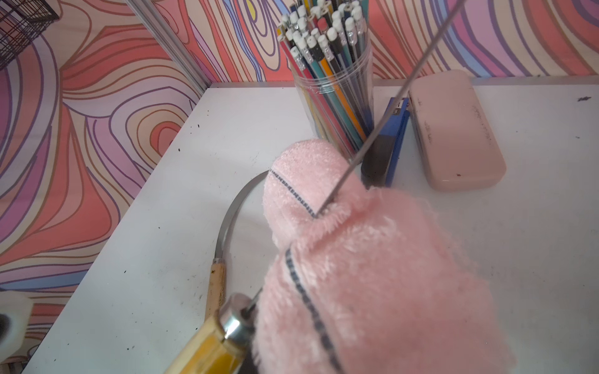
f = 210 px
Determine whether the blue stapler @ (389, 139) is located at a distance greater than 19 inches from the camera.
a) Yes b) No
b
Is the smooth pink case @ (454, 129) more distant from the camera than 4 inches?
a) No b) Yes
b
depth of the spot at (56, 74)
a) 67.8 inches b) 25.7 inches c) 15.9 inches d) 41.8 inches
c
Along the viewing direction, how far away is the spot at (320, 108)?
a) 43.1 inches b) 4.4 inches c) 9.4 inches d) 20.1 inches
c
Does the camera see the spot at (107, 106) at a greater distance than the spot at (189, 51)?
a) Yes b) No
b
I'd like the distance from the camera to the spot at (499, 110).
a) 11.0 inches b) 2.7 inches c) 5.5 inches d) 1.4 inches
a
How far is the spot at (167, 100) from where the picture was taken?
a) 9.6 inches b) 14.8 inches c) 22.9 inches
c
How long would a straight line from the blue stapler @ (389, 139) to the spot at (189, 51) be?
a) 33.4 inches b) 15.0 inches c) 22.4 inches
c
